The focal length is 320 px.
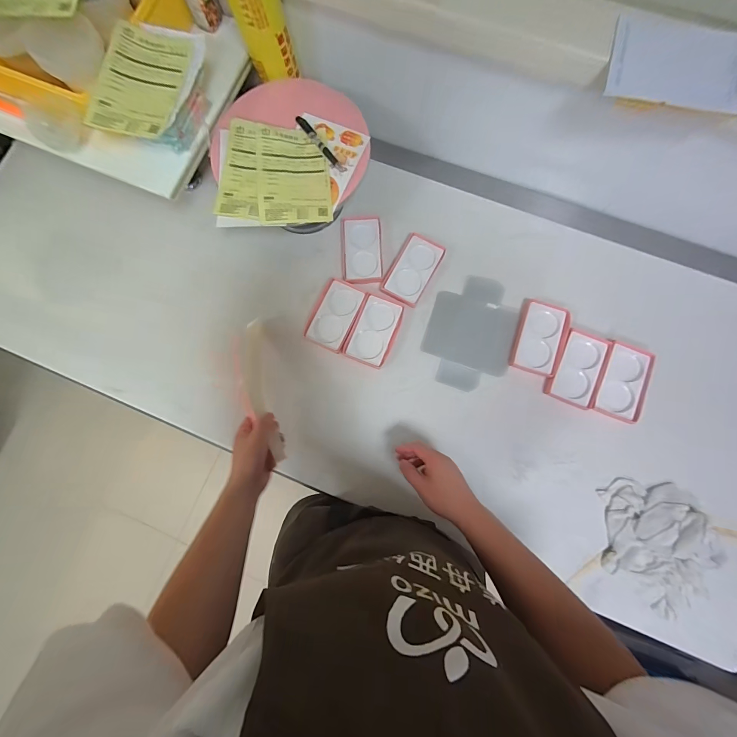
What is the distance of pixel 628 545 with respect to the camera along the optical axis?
0.599m

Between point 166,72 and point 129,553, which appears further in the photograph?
point 129,553

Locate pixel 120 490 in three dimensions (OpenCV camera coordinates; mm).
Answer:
(-1310, 644, 1715)

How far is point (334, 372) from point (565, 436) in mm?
476

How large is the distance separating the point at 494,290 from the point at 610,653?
569 mm

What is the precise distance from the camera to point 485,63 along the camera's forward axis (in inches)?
22.94

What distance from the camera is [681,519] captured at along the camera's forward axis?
22.86 inches

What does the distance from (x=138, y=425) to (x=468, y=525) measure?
5.805 ft

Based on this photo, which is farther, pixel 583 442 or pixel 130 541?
pixel 130 541

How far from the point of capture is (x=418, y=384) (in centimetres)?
67.9

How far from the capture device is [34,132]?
56.1 cm

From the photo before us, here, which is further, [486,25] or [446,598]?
[486,25]

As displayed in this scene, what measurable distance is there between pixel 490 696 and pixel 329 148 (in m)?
0.735

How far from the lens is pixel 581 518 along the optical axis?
1.994ft

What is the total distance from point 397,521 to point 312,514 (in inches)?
7.60

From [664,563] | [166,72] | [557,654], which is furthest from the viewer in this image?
[664,563]

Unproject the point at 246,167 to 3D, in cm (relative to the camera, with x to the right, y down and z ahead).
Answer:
(-22.1, -36.5, 58.7)

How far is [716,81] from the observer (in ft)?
1.477

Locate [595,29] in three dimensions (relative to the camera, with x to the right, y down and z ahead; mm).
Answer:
(349, -521, 498)

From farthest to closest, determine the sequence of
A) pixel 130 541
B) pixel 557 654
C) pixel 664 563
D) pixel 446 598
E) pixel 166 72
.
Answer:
pixel 130 541 → pixel 664 563 → pixel 166 72 → pixel 557 654 → pixel 446 598

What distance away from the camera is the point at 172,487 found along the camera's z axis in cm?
175.3

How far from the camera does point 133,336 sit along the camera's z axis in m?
0.692

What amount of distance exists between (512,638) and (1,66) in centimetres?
107.2
